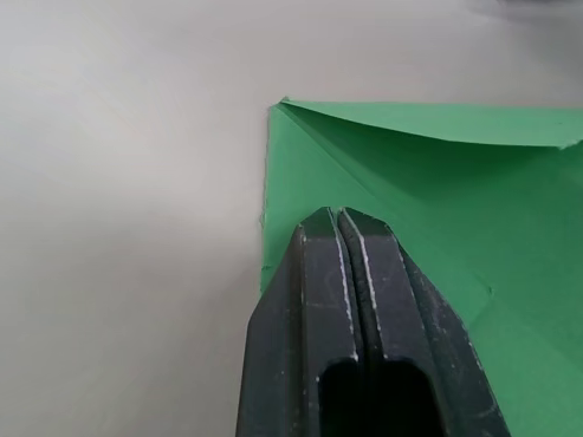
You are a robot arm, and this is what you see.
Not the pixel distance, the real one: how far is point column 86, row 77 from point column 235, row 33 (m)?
roughly 0.047m
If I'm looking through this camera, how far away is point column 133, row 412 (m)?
I'd estimate 0.085m.
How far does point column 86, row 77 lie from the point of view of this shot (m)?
About 0.127m.
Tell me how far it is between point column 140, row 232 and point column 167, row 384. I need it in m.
The distance is about 0.033m.
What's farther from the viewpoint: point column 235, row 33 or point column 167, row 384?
My answer is point column 235, row 33.
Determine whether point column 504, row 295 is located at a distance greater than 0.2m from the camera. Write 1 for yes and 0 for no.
0
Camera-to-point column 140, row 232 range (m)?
I'd say 0.103m.
